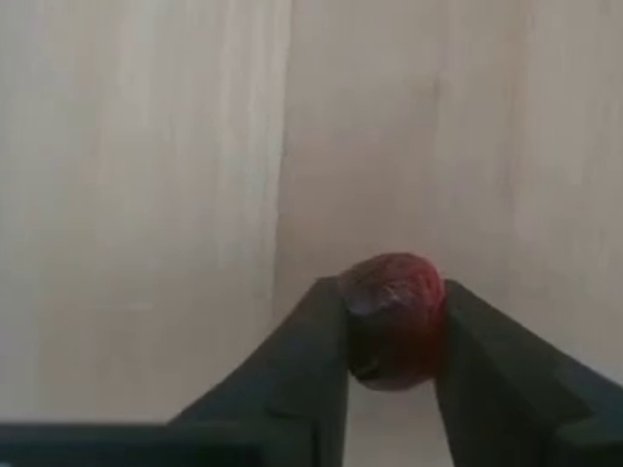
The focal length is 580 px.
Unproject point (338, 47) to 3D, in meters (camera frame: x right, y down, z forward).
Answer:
(0.006, -0.040, 0.121)

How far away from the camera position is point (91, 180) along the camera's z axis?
120 mm

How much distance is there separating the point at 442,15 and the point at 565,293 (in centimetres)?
6.5

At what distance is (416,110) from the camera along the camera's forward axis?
12.1cm

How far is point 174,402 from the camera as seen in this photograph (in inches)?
4.77

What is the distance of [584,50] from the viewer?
4.76 inches

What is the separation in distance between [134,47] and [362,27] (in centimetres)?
4.8

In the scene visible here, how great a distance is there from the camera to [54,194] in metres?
0.120

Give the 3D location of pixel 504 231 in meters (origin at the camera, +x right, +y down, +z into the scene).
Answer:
(0.041, 0.000, 0.121)

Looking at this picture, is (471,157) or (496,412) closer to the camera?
(496,412)

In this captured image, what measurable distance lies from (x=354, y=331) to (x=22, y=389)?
0.074m

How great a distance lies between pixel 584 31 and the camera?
0.397 ft

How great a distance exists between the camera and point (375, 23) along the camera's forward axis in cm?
12.1

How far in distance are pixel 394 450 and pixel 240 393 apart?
0.069 meters

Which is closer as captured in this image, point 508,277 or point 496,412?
point 496,412

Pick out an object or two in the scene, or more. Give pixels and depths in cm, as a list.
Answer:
- small dark-red berry (394, 318): 9.6 cm

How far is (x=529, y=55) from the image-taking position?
121mm
